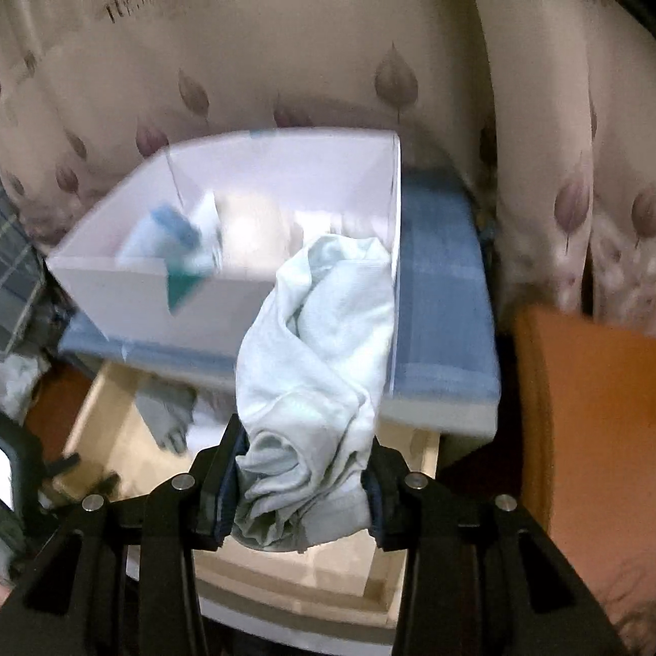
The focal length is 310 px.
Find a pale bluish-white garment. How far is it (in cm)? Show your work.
Pixel: (335, 377)
Endpoints: (235, 383), (378, 401)
Size in the image = sqrt((378 - 235)**2 + (401 - 383)**2) = 144 px
Actual size ~ 4.3 cm
Depth = focal length * actual size / size in the image = 310 * 4.3 / 144 = 9.3 cm
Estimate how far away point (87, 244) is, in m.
0.254
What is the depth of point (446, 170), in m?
0.364
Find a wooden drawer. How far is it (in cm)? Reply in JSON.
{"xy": [346, 579], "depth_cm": 25.3}
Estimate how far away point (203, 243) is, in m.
0.278
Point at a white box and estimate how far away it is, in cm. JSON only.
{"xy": [343, 171], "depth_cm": 31.4}
